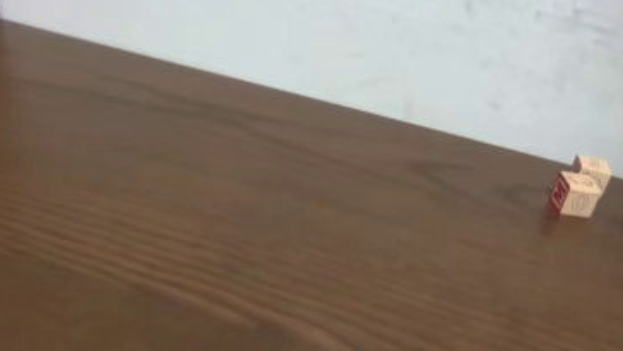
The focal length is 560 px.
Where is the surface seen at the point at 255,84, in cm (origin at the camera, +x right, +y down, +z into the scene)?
(-6.1, -10.2, 65.3)

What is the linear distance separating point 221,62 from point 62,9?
198 millimetres

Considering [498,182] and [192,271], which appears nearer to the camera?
[192,271]

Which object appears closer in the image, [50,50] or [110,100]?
[110,100]

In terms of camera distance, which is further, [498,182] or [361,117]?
[361,117]

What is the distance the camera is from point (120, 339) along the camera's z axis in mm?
308

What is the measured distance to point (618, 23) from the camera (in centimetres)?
50.9

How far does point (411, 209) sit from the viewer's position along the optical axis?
463 millimetres

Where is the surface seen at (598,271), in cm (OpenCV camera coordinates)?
(22.9, 7.6, 41.8)

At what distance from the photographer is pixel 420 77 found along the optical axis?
59.4 centimetres

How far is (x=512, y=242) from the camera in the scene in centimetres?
44.0

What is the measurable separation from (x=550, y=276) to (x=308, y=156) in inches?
9.34

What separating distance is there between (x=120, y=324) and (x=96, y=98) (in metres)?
0.309

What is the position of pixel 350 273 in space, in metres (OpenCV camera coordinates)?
(0.027, 0.068, 0.381)

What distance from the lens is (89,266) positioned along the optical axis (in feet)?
1.171

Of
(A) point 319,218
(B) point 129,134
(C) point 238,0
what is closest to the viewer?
(A) point 319,218

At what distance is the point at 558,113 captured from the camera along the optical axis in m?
0.564

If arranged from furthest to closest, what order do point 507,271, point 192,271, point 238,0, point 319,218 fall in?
point 238,0, point 319,218, point 507,271, point 192,271

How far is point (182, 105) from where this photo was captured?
0.581 meters

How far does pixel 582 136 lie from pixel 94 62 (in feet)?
1.751

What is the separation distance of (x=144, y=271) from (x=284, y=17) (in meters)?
0.347

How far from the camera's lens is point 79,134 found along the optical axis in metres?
0.500

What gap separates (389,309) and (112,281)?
0.567 feet
